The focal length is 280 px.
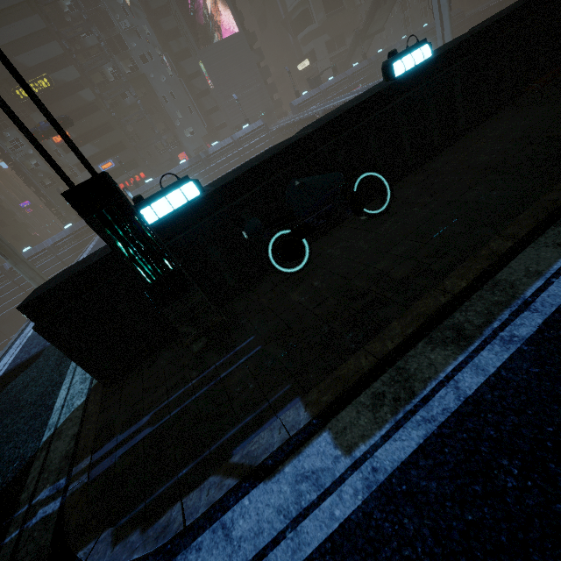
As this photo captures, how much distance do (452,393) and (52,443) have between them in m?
5.96

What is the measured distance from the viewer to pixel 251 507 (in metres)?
2.56

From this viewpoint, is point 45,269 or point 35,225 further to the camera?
point 35,225

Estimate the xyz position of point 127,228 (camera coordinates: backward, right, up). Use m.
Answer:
(-4.23, -2.31, 0.79)

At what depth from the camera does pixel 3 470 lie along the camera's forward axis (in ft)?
15.2

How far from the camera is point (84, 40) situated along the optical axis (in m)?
42.2

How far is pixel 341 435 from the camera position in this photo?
2699 mm

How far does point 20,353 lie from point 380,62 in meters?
64.6

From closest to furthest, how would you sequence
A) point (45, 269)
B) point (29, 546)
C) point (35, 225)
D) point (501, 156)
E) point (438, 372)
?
point (438, 372) → point (29, 546) → point (501, 156) → point (45, 269) → point (35, 225)

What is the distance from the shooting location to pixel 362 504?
87.0 inches

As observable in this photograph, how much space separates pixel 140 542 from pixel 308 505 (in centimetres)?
175

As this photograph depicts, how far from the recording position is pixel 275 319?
4617 millimetres

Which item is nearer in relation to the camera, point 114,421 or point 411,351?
point 411,351

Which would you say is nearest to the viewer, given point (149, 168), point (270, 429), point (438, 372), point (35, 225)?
point (438, 372)

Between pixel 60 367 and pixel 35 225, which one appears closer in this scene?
pixel 60 367

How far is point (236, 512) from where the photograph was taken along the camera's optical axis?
260 centimetres

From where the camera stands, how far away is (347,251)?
5.32 m

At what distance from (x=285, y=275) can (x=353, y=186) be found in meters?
2.23

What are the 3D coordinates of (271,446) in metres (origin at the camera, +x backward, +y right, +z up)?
(-2.89, -0.09, -1.71)

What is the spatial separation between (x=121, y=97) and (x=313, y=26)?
1778 inches

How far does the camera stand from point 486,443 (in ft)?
7.12

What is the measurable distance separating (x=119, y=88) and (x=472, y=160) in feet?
189

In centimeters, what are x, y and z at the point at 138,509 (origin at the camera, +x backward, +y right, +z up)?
(-301, -152, -246)
